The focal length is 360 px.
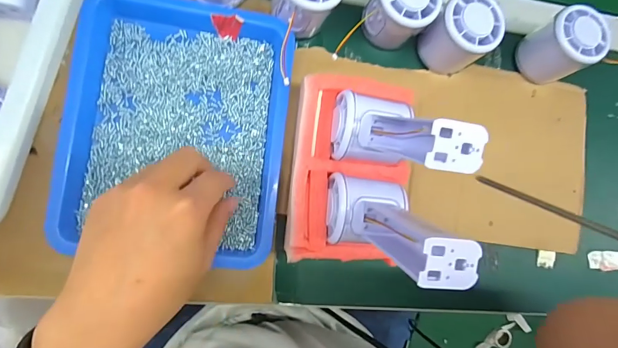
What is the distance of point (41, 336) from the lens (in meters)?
0.207

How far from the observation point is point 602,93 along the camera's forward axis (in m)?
0.412

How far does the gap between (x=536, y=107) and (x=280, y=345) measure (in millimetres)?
360

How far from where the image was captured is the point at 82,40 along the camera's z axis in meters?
0.287

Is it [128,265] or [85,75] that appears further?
[85,75]

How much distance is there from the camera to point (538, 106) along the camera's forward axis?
0.384 m

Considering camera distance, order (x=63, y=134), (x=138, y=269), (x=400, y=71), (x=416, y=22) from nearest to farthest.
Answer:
(x=138, y=269) < (x=63, y=134) < (x=416, y=22) < (x=400, y=71)

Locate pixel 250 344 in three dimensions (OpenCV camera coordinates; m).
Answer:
(-0.063, 0.181, 0.384)

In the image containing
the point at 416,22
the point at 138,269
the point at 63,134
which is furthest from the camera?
the point at 416,22

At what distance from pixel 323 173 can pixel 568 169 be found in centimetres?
27.6

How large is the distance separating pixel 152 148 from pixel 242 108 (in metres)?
0.085

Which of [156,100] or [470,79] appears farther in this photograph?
[470,79]

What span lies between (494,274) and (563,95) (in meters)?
0.201

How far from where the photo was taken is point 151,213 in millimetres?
209

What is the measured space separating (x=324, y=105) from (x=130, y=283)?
19.5 cm

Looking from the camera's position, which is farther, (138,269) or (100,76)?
(100,76)

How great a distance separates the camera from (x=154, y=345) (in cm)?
45.4

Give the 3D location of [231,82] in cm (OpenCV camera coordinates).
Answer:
(-7.1, -8.3, 32.7)

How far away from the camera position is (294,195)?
0.963ft

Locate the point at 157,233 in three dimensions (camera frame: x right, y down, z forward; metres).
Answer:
(-0.088, 0.034, 0.208)

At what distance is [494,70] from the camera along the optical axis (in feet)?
1.269

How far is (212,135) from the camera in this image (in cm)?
32.3

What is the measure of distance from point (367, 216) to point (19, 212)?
0.283 m
